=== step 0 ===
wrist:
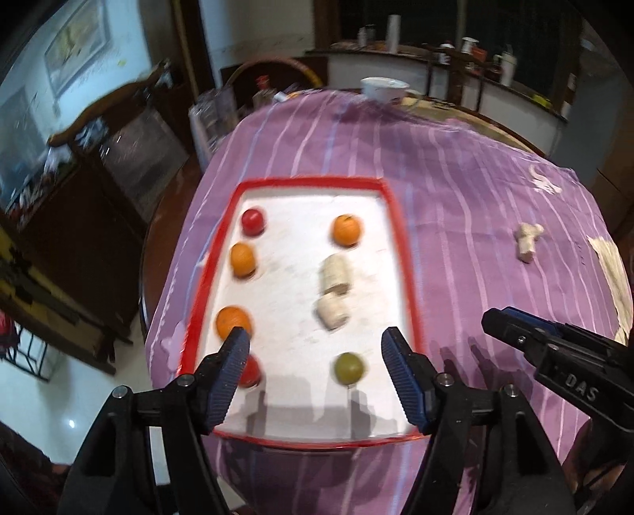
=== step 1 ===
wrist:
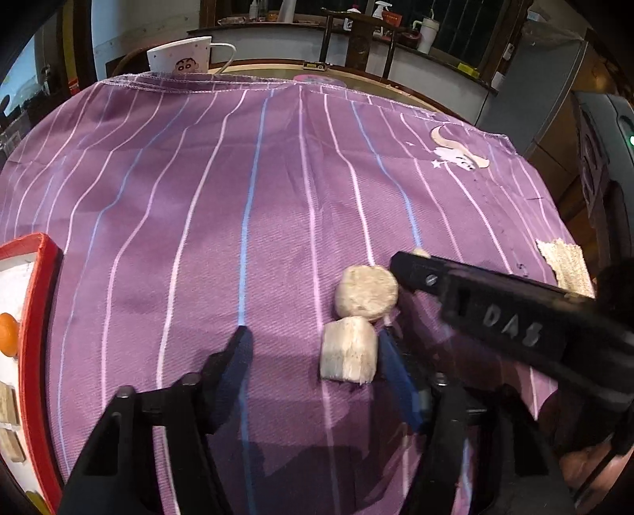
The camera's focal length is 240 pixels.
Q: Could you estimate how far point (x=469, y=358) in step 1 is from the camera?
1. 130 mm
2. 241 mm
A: 1
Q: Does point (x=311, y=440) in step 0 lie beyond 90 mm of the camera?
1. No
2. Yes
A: 2
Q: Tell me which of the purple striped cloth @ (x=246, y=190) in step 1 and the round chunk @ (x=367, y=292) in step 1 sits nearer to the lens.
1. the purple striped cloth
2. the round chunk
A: 2
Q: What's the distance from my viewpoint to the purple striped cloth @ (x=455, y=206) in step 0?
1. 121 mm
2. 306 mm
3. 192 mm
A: 2
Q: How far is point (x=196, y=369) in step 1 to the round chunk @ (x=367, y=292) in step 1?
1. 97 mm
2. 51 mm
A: 1
